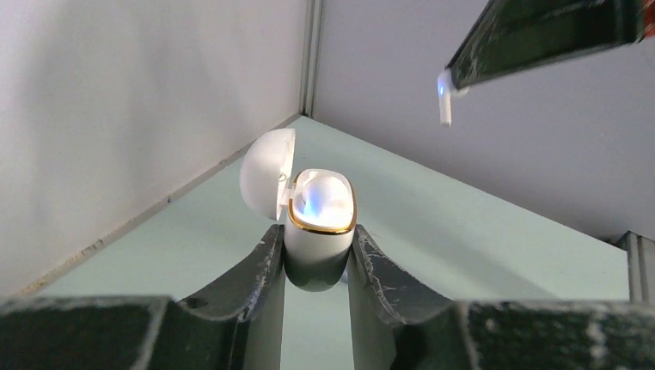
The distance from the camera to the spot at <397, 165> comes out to 78.1 cm.
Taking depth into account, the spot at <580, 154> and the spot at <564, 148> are 2.9 cm apart.
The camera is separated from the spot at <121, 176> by 55.1 cm.
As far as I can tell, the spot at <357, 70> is 82.3 cm from the camera.
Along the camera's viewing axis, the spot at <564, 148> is 68.4 cm out.
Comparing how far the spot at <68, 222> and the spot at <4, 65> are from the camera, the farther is the spot at <68, 222>.
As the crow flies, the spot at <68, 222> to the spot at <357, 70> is 61.2 cm.
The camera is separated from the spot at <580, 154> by 67.5 cm.
